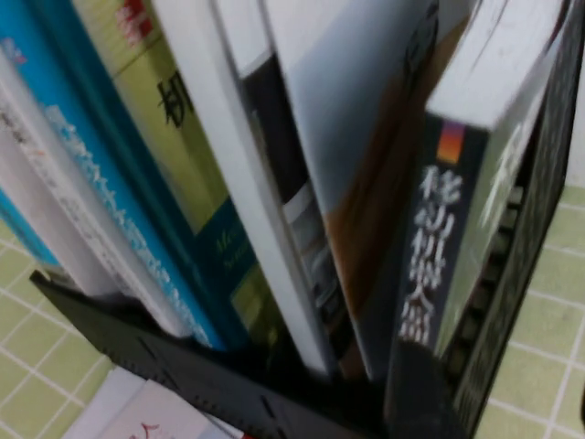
What is the distance between the camera and the spot at pixel (253, 259) (cm)? No need to be exact. Say it as you would aloud. twenty-seven centimetres
Find the distance between the spot at pixel (209, 423) and the camera. Use cm. No need to be exact. Say it as you would aloud. thirty-five centimetres
Tell me whether the spot at pixel (150, 129) is closer to the camera than the spot at pixel (429, 420). no
Taking depth into account, what's the distance between the spot at pixel (429, 420) and the spot at pixel (576, 146) (cm)? No need to be exact. Say it as you would aloud. thirty-five centimetres
is the camera less than 38 centimetres away from the spot at pixel (482, 363) yes
Give me the range from the camera to the spot at pixel (576, 146). Use cm. No need to be exact. Say it as you would aloud. thirty-eight centimetres
